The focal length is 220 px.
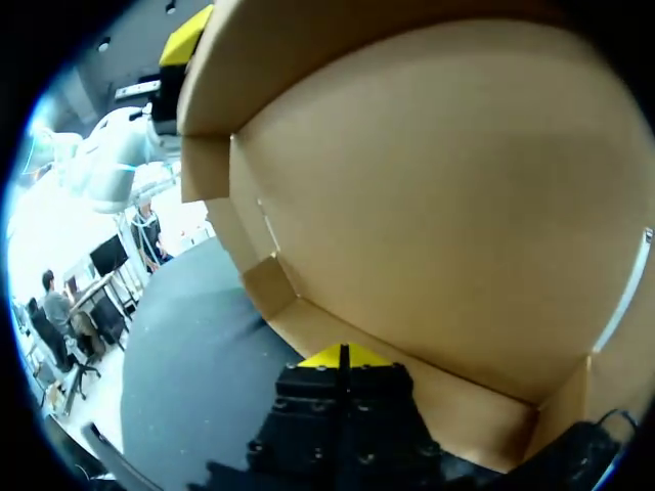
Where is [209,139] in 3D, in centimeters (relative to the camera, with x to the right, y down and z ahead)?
(-8.7, -8.0, 10.3)

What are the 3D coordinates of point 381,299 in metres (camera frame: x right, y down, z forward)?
(0.018, 0.018, 0.100)

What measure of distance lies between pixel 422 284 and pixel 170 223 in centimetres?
307.0

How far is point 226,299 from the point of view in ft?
0.680

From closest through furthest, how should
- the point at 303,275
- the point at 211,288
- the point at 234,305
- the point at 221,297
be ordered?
the point at 303,275 → the point at 234,305 → the point at 221,297 → the point at 211,288

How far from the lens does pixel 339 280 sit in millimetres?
118

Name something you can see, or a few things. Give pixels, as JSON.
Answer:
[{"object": "box", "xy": [440, 205]}]

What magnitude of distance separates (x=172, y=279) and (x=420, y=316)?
0.416 metres

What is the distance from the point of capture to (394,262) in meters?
0.081

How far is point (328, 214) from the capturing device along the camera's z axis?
0.093m

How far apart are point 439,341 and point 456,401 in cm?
3.2

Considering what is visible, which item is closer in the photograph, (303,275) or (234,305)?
(303,275)

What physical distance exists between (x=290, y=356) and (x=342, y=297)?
51 millimetres

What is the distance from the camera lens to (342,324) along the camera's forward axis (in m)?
0.140

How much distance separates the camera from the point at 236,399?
0.095 m

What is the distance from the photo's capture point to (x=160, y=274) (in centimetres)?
36.6

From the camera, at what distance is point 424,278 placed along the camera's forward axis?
2.94 inches

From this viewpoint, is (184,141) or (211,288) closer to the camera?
(184,141)
